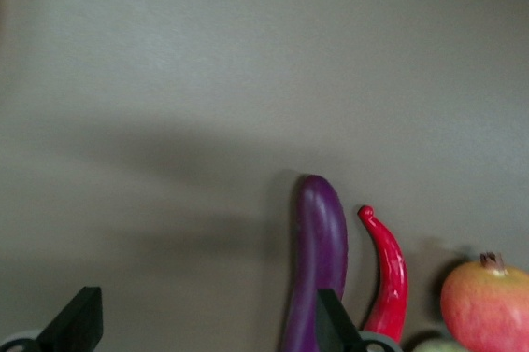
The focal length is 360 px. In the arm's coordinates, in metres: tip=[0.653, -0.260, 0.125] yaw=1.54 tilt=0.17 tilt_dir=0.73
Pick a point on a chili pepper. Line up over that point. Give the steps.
Chili pepper: at (389, 311)
Where the gripper would land: (200, 202)
Offset right in the picture: about 0.158 m
Offset up in the picture: about -0.102 m
Picture right, in the arm's axes = (cos(yaw), sin(yaw)) = (cos(1.54), sin(1.54)) = (0.031, 1.000)
Picture up, in the arm's axes = (-sin(yaw), cos(yaw)) = (-1.000, 0.031)
Move = offset right * picture right + offset up * picture up = 0.158 * (0.031, 1.000) + (-0.102) * (-1.000, 0.031) = (0.107, 0.155) m
Target = tip + move = (0.653, -0.260) + (0.107, 0.155) = (0.760, -0.105) m
Distance to move = sqrt(0.107^2 + 0.155^2) = 0.188 m
Lined up before the move (within 0.02 m)? 0.188 >= 0.02, so no
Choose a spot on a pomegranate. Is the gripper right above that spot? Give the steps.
Pomegranate: at (484, 299)
Where the gripper would land: (200, 202)
Offset right in the picture: about 0.217 m
Offset up in the picture: about -0.076 m
Picture right, in the arm's axes = (cos(yaw), sin(yaw)) = (cos(1.54), sin(1.54)) = (0.031, 1.000)
Picture up, in the arm's axes = (-sin(yaw), cos(yaw)) = (-1.000, 0.031)
Move = offset right * picture right + offset up * picture up = 0.217 * (0.031, 1.000) + (-0.076) * (-1.000, 0.031) = (0.083, 0.215) m
Target = tip + move = (0.653, -0.260) + (0.083, 0.215) = (0.736, -0.045) m
Distance to move = sqrt(0.083^2 + 0.215^2) = 0.230 m
Lined up (within 0.02 m)? 0.230 >= 0.02, so no
